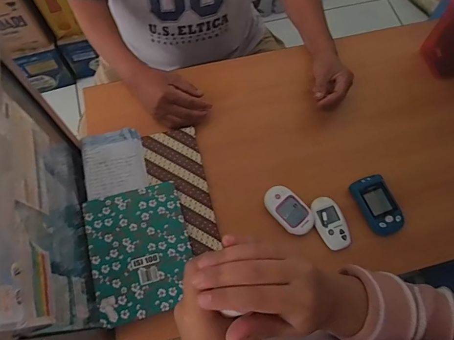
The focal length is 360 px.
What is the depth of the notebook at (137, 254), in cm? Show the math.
Edge pixels: (121, 192), (151, 316)
True size ≈ 20.7 cm
Apparent size = √((151 - 121)² + (316 - 192)²) = 128 px
Depth = focal length × true size / apparent size = 360 × 20.7 / 128 = 58.2 cm
